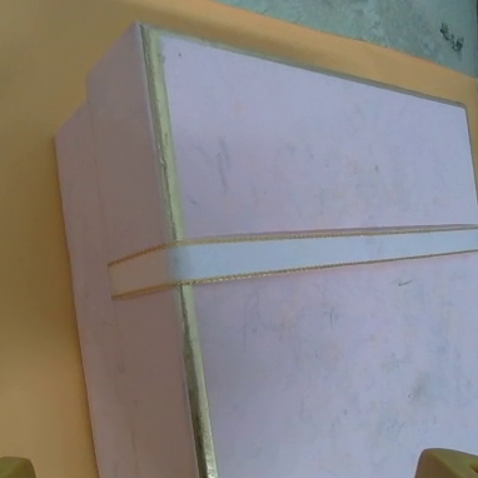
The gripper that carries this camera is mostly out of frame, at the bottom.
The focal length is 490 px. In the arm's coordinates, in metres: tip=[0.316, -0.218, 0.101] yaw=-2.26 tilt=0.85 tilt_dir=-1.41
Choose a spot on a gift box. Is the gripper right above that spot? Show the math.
Gift box: at (279, 239)
Spot straight below the gripper: (163, 457)
Gap right in the image ≈ 0.029 m
Gap up in the image ≈ 0.053 m
Image right, in the arm's axes = (cos(yaw), sin(yaw)) = (cos(-2.26), sin(-2.26)) = (-0.636, -0.772)
Image up, in the arm's axes = (-sin(yaw), cos(yaw)) = (0.772, -0.636)
Move = gap right · image right + gap up · image up = 0.029 · (-0.636, -0.772) + 0.053 · (0.772, -0.636) = (0.022, -0.056) m
Target = tip + move = (0.316, -0.218) + (0.022, -0.056) = (0.338, -0.274) m
Length of the move = √(0.022² + (-0.056)²) = 0.060 m
Lined up (within 0.02 m)? 0.060 ≥ 0.02, so no
